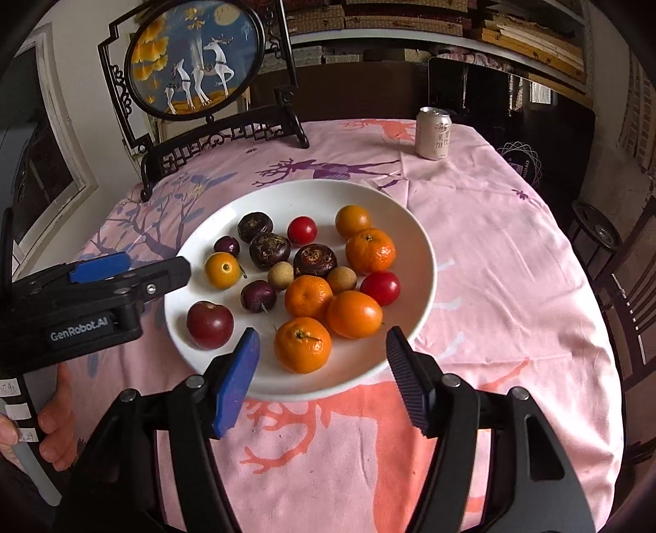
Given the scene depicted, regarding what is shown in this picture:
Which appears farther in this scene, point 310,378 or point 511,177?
point 511,177

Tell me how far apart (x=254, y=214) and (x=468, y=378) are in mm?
268

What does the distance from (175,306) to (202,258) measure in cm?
7.4

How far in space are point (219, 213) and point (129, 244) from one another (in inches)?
8.67

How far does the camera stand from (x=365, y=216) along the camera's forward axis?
0.798 ft

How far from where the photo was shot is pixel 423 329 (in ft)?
0.634

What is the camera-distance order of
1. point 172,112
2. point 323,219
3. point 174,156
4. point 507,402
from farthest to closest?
point 174,156, point 172,112, point 323,219, point 507,402

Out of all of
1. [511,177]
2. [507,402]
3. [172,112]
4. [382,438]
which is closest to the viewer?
[507,402]

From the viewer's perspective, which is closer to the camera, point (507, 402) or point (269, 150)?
point (507, 402)

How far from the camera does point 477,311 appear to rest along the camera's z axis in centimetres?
19.3

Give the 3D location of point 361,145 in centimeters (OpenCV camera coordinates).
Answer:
(7.2, -24.0, 45.1)

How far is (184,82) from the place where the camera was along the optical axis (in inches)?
13.87

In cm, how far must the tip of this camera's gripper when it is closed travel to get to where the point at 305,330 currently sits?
3.5

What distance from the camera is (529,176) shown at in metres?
0.860

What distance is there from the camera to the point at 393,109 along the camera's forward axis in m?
0.932

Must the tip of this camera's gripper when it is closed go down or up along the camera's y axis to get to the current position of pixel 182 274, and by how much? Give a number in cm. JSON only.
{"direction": "up", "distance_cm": 3.2}

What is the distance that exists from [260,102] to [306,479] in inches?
53.83

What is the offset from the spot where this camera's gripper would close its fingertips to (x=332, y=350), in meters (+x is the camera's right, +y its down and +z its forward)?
(0.005, 0.027, 0.058)

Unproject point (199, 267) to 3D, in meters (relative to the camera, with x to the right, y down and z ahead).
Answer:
(-0.136, 0.000, 0.252)

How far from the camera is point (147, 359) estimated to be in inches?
7.65

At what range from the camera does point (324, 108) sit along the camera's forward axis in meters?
0.996

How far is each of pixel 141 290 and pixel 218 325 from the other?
8.2 cm

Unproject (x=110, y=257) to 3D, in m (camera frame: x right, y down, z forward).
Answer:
(-0.179, -0.008, 0.154)

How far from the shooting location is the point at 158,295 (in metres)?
0.113

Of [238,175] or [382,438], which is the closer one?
[382,438]

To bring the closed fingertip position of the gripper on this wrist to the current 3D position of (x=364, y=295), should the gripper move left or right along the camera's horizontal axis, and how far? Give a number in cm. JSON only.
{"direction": "right", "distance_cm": 2.8}

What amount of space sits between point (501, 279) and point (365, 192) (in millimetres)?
177
